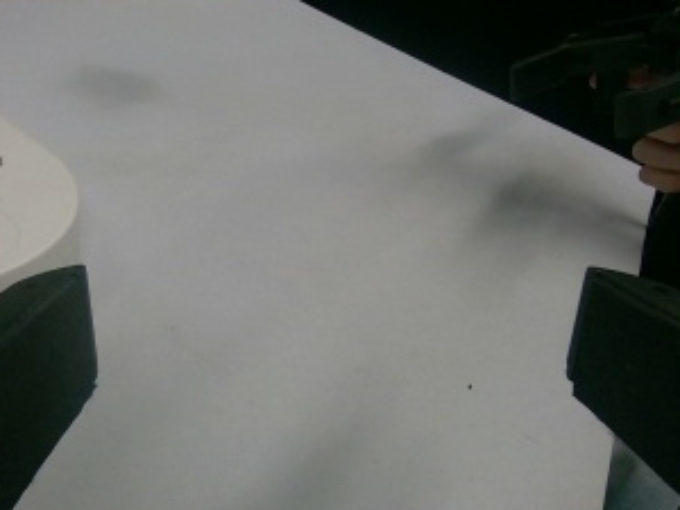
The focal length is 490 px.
Input: Is point <658, 60> located more distant from the camera compared to point <32, 313>? True or false?
Output: True.
Input: Depth of point <669, 230> from the viewer? In cm, please.
Output: Its depth is about 37.3 cm.
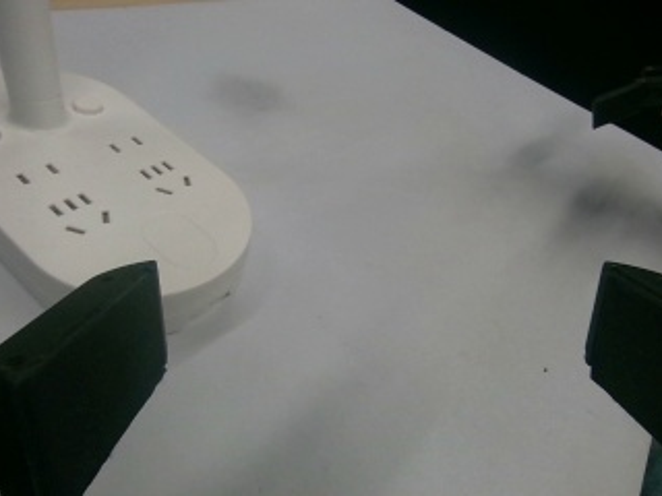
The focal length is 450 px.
Input: Is point <280, 141> located more distant from the camera compared to point <501, 77>? True or false?
Output: False.
Input: Depth of point <389, 60> from the viewer? In cm, please.
Output: Its depth is about 47.8 cm.
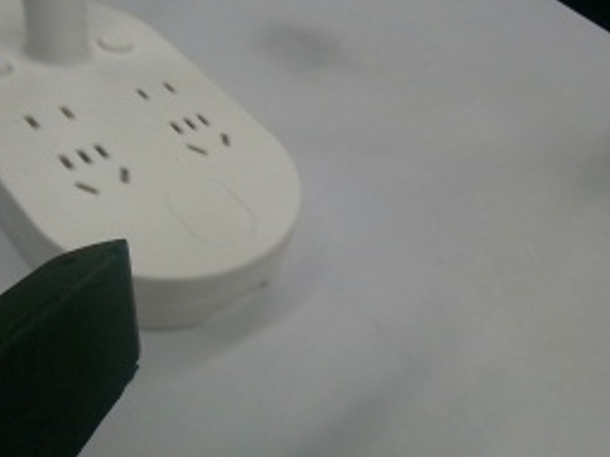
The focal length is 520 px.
Input: Is point <319, 51> located more distant from the camera compared to point <202, 405>? True or false?
Output: True.
Input: Depth of point <159, 240> from the viewer? In cm, please.
Output: Its depth is about 17.0 cm.
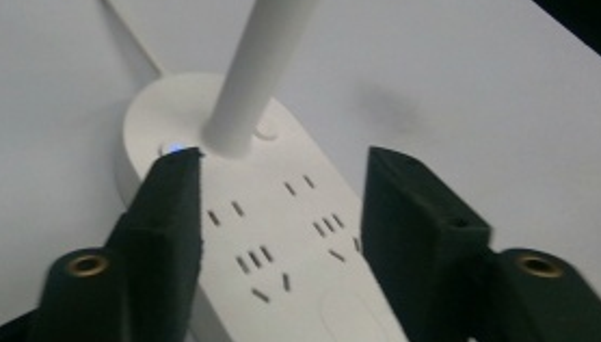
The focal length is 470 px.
Input: Is point <578, 111> located more distant from the camera compared to point <236, 332>? True or false?
Output: True.
Input: Depth of point <599, 273> from the viewer? In cm, please.
Output: Its depth is about 33.5 cm.
